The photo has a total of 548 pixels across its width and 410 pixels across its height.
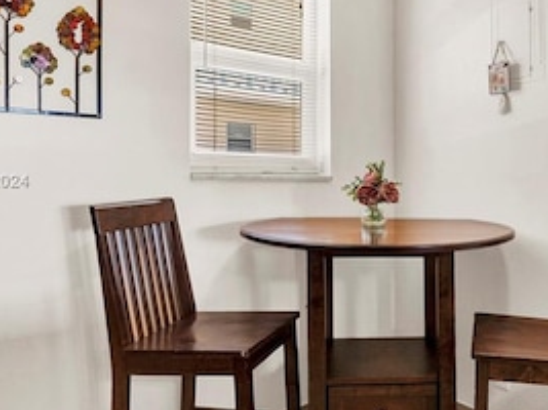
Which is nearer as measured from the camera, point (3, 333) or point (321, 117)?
point (3, 333)

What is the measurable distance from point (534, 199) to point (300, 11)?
56.8 inches

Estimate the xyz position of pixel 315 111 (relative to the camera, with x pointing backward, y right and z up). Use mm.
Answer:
(-2780, 223, 466)

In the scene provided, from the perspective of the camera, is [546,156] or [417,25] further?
[417,25]

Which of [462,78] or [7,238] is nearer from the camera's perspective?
[7,238]

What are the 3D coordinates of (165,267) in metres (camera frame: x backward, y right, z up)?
(-2.16, -0.35, -0.22)

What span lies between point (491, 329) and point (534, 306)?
494 millimetres

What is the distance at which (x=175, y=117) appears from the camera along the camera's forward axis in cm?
236

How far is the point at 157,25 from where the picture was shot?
2313mm

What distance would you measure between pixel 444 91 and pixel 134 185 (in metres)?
1.44

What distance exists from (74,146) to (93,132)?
0.08 m

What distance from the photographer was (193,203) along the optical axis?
94.9 inches

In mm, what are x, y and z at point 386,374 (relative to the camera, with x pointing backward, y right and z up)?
(-1933, 405, -592)

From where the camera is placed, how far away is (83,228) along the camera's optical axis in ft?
7.23

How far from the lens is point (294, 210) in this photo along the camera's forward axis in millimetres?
2652

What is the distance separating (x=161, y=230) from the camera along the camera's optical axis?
218 cm

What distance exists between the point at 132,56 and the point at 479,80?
144 cm

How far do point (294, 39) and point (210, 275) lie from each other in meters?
1.17

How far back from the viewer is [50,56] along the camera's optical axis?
83.8 inches

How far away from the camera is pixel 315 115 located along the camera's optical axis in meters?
2.78

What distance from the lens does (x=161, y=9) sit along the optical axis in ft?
7.60
